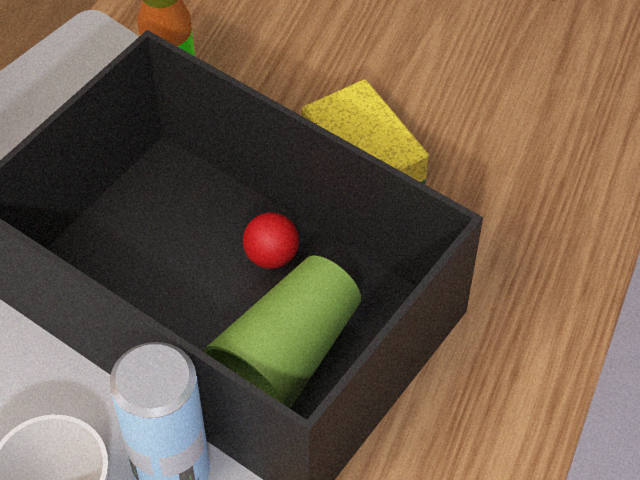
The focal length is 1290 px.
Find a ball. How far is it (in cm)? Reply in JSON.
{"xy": [270, 240], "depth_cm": 96.3}
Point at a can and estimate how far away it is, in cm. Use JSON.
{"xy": [160, 413], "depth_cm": 77.9}
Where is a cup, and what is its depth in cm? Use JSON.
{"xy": [289, 329], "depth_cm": 88.5}
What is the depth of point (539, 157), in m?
1.06
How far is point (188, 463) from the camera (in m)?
0.84
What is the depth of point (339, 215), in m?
0.98
